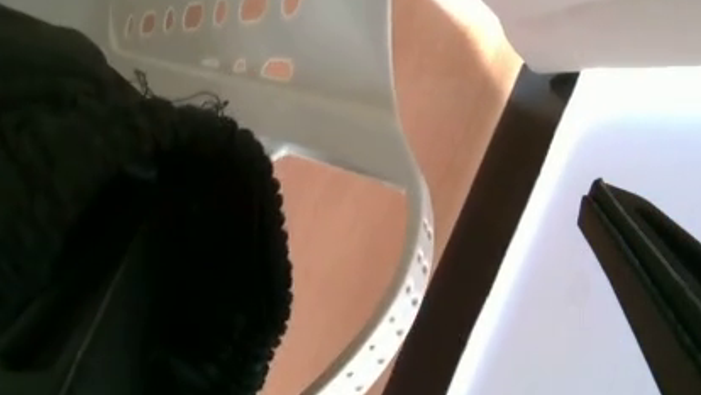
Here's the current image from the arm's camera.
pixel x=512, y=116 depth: 80.8 cm
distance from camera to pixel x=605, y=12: 65.0 cm
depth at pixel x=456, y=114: 77.3 cm
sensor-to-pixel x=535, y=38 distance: 76.3 cm
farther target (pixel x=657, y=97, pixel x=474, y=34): pixel x=474, y=34
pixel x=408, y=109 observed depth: 71.5 cm
